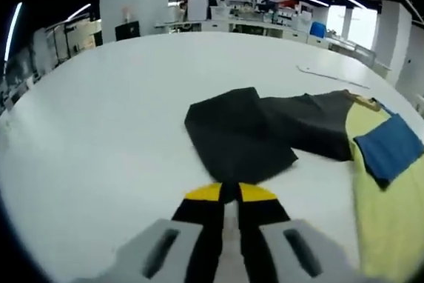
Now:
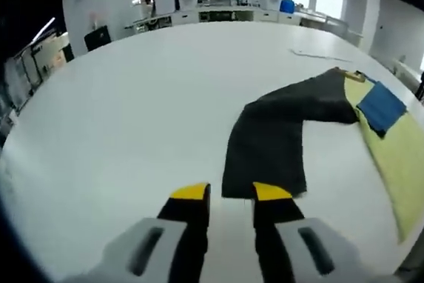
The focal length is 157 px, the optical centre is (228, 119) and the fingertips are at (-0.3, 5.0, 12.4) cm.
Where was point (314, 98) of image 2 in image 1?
[302, 121]
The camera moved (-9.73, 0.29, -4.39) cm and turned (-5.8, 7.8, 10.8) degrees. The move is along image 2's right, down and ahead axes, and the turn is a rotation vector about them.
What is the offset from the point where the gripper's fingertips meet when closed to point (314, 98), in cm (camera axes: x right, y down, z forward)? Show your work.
In image 1: (302, 121)
Lens distortion: too large to triangulate
Depth by eye ≈ 24.3 cm
Right of the camera ≈ 15.2 cm
Down from the camera ≈ -3.6 cm
Offset = (right, down, depth) − fingertips = (15.2, -3.6, 24.3) − (-0.3, 5.0, 12.4) = (15.5, -8.6, 11.9) cm
Would closing now pinch that exact spot? no
